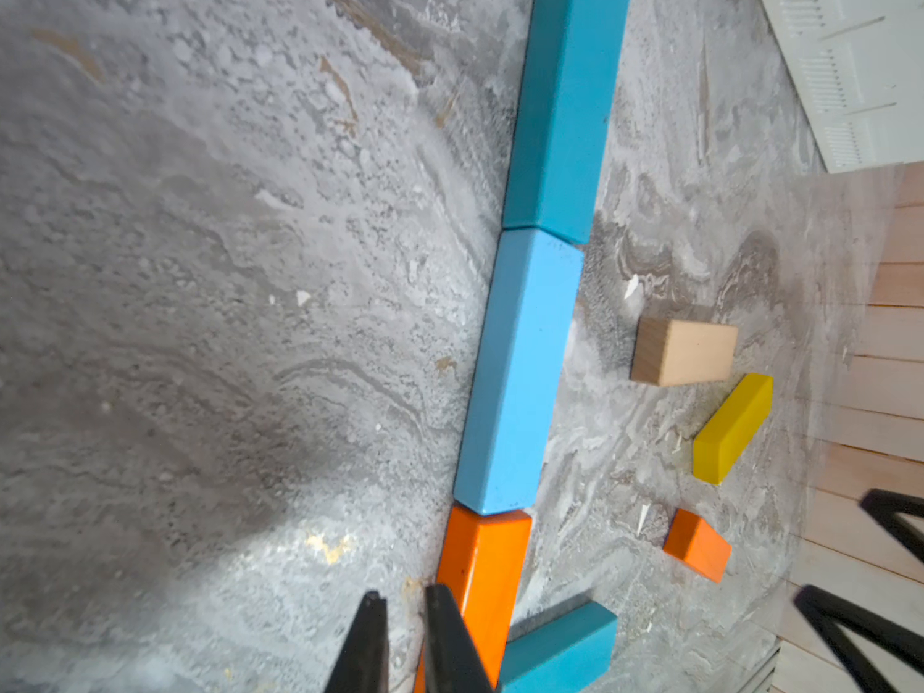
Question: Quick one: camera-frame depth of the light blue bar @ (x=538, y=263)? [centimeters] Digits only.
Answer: 12.8

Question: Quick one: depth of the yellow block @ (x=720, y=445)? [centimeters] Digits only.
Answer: 25.7

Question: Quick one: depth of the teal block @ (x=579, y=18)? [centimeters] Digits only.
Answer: 12.0

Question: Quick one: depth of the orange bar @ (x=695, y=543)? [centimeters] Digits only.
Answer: 26.1

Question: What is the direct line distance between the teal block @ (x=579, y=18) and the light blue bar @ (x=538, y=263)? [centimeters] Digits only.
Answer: 6.6

